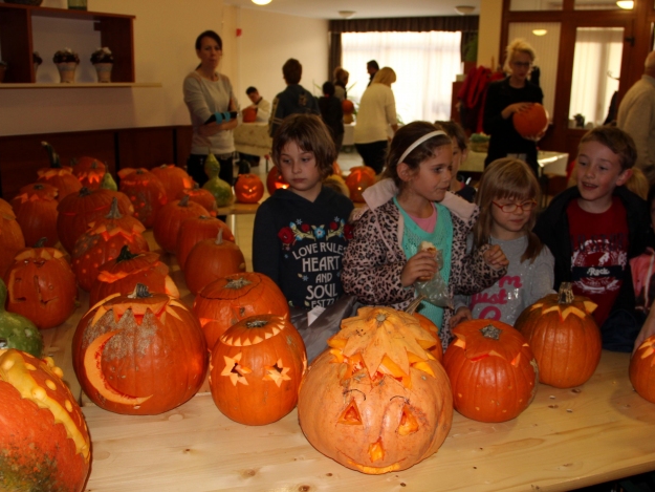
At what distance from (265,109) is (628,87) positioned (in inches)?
300

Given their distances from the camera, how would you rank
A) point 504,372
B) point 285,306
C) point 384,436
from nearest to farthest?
point 384,436 → point 504,372 → point 285,306

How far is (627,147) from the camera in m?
2.42

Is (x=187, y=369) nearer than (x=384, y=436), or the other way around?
(x=384, y=436)

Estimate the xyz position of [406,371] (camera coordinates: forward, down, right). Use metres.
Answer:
(1.40, 0.29, 0.18)

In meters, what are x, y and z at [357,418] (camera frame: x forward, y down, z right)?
(1.39, 0.40, 0.07)

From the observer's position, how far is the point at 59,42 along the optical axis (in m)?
5.35

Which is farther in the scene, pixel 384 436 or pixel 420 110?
pixel 420 110

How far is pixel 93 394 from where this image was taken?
1626mm

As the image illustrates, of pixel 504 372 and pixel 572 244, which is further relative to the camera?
pixel 572 244

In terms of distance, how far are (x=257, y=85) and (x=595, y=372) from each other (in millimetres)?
16817

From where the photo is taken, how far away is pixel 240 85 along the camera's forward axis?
17110 millimetres

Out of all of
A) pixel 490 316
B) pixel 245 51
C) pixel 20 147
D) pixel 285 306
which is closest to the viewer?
pixel 285 306

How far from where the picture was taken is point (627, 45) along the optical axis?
925cm

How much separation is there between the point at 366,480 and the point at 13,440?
2.42 feet

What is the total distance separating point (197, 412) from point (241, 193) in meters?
3.19

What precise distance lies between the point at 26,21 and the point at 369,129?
391 cm

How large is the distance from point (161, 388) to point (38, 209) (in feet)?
6.47

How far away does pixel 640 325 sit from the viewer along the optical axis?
2.16 meters

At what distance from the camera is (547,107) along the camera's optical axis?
10.0m

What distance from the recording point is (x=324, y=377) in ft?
4.78

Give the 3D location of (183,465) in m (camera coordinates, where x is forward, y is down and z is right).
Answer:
(1.40, 0.51, -0.33)

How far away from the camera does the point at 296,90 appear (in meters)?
6.86
